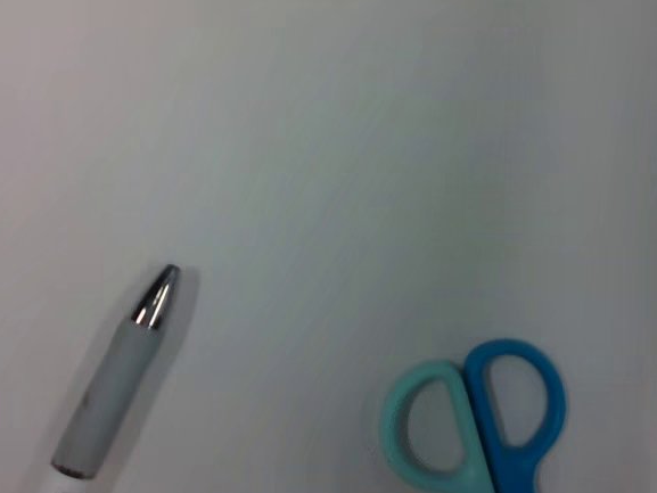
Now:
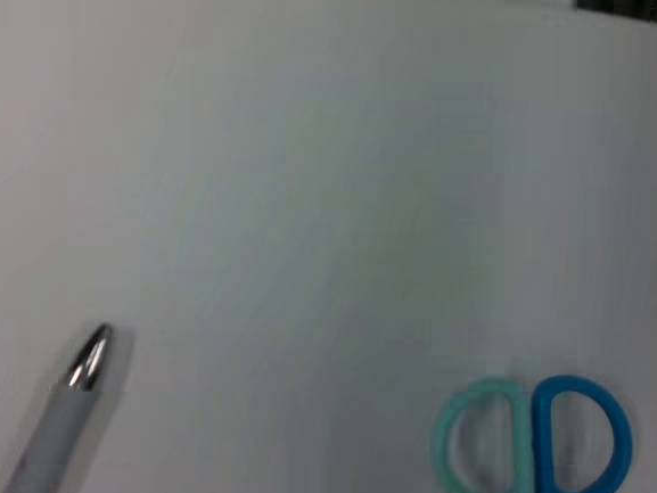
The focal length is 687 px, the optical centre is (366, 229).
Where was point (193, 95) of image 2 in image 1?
[265, 32]
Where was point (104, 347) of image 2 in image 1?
[170, 290]
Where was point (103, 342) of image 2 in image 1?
[169, 284]
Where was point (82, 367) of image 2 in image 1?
[147, 308]
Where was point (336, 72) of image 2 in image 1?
[414, 13]
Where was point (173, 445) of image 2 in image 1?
[235, 392]
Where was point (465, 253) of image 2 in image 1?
[539, 211]
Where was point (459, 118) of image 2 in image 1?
[541, 68]
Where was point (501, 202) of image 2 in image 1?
[581, 158]
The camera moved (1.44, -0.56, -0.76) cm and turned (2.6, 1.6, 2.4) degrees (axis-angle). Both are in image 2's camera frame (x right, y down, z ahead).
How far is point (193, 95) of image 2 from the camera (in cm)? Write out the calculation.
In image 1: (265, 32)
Lens distortion: small
Corrected for the turn = (265, 32) rotated by (-2.6, -1.6, -2.4) degrees = (239, 69)
Parallax in x = 239 − 193 = 46 px
Pixels from centre = 239 − 366 = -127 px
Depth = (focal length × move right − pixels from centre × move ahead) / parallax = (687 × 1.44 − (-127) × (-0.76)) / 46 = (989.28 − 96.52) / 46 = 892.76 / 46 = 19.4 cm
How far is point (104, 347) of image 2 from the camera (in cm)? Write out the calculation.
In image 1: (170, 290)
Lens distortion: small
Corrected for the turn = (170, 290) rotated by (-2.6, -1.6, -2.4) degrees = (151, 331)
Parallax in x = 151 − 104 = 47 px
Pixels from centre = 151 − 366 = -215 px
Depth = (focal length × move right − pixels from centre × move ahead) / parallax = (687 × 1.44 − (-215) × (-0.76)) / 47 = (989.28 − 163.4) / 47 = 825.88 / 47 = 17.6 cm
